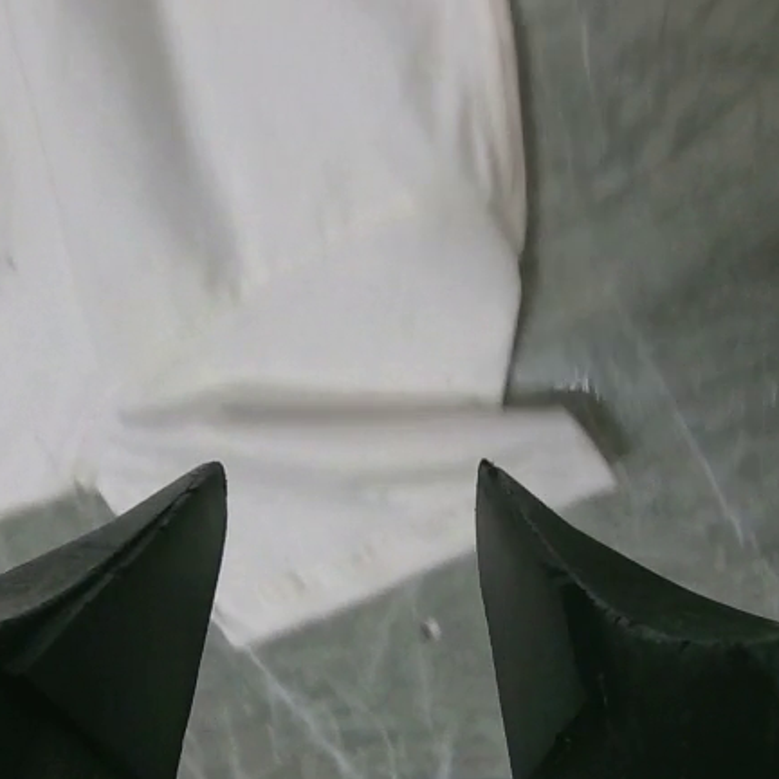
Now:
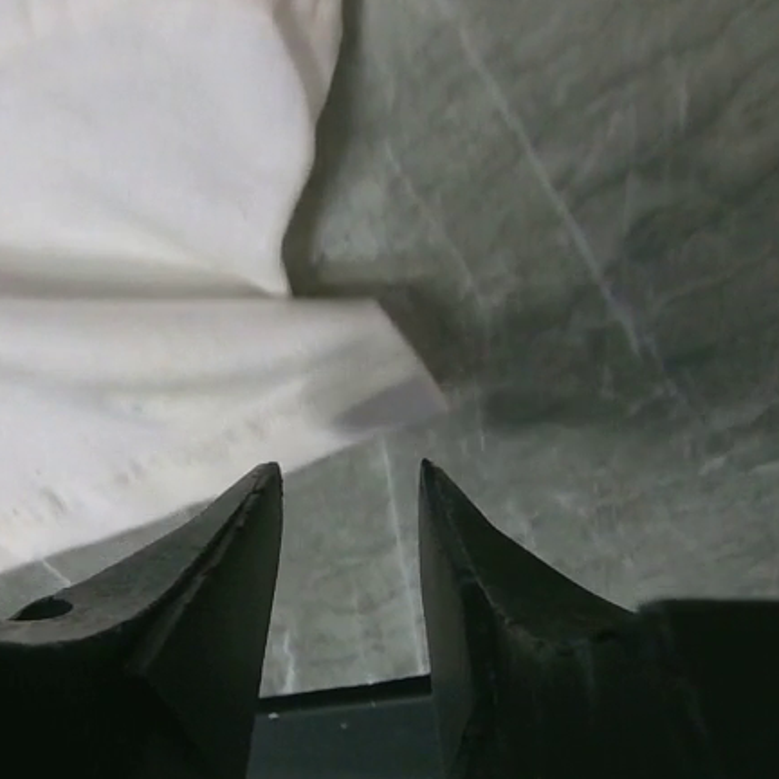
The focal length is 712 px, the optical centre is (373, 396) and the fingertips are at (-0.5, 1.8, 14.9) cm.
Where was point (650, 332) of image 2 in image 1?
[750, 527]
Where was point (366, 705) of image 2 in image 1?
out of view
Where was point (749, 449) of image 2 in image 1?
out of view
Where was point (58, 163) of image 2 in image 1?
[336, 327]
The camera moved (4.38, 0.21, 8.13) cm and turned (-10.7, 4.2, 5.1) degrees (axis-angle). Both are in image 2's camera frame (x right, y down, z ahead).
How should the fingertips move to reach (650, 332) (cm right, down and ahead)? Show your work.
Same point in image 1: (750, 527)
Lens distortion: small, but the parallax is too slight for a reliable depth
Depth by eye: about 14.0 cm
Right of the camera = (x - centre x) * depth / focal length = (650 - 373) * 14.0 / 712 = 5.4 cm
Down from the camera = (y - centre y) * depth / focal length = (332 - 396) * 14.0 / 712 = -1.3 cm
From the fingertips = (right, down, depth) - fingertips = (5.4, -1.3, 14.0) - (-0.5, 1.8, 14.9) = (5.9, -3.1, -0.9) cm
Between the fingers? no
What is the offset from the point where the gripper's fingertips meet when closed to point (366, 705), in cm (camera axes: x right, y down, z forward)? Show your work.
Same point in image 1: out of view, so can't triangulate
Depth by eye: about 23.0 cm
Right of the camera = (x - centre x) * depth / focal length = (366 - 373) * 23.0 / 712 = -0.2 cm
Down from the camera = (y - centre y) * depth / focal length = (705 - 396) * 23.0 / 712 = 10.0 cm
From the fingertips = (right, down, depth) - fingertips = (-0.2, 10.0, 23.0) - (-0.5, 1.8, 14.9) = (0.3, 8.2, 8.1) cm
Between the fingers? no
